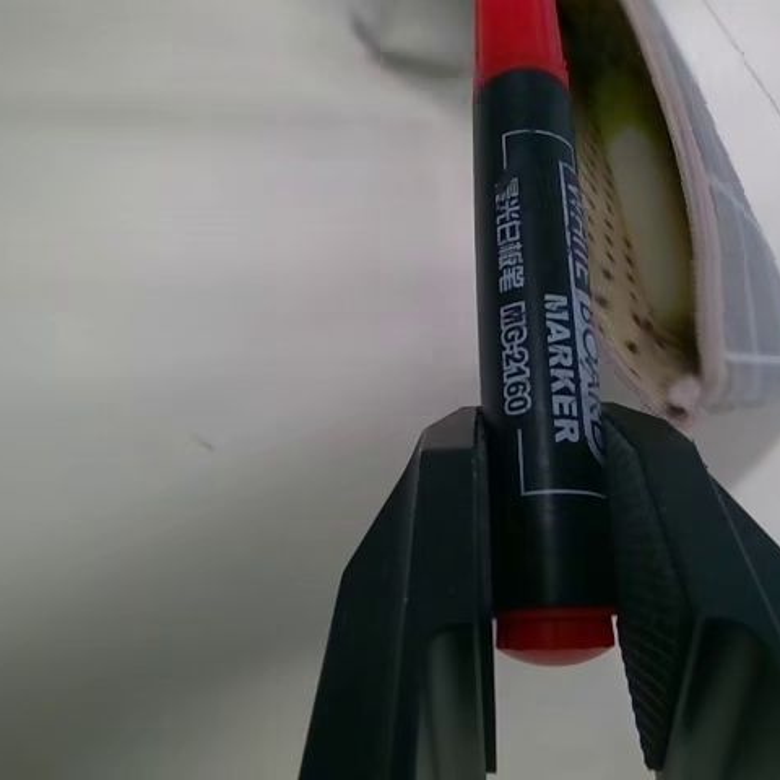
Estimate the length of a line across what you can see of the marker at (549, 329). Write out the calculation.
Actual size ≈ 1.6 cm
Endpoints: (480, 334), (592, 327)
Size in pixels = √((592 - 480)² + (334 - 327)²) = 112 px
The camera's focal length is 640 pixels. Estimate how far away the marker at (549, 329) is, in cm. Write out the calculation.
Distance = focal length × actual size / size in pixels = 640 × 1.6 / 112 = 9.1 cm
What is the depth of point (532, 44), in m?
0.113
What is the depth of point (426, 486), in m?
0.072
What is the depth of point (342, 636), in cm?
6.0
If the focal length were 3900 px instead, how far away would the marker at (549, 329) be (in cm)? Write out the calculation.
Distance = focal length × actual size / size in pixels = 3900 × 1.6 / 112 = 55.7 cm
